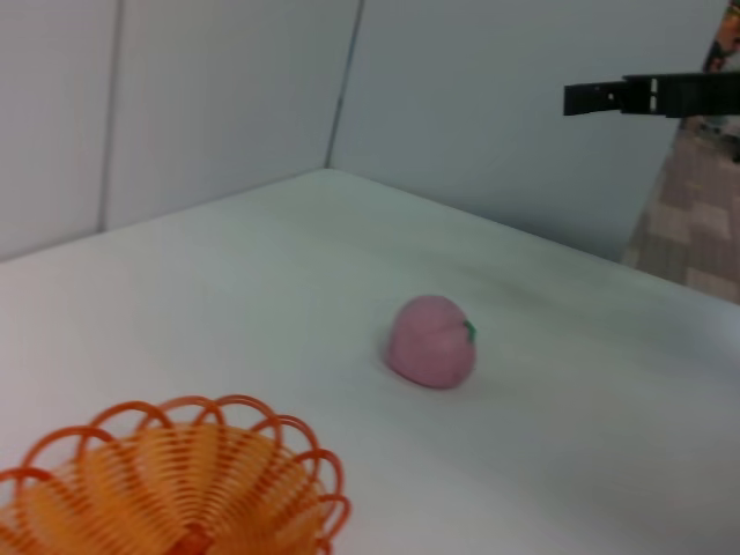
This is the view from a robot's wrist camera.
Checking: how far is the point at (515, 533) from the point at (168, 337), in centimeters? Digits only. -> 24.0
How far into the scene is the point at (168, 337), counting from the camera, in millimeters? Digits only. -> 451
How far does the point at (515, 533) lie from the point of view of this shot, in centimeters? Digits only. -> 35.3
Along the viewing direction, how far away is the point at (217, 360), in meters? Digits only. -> 0.437
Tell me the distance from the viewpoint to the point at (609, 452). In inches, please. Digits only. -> 17.2
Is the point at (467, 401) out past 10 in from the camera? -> yep
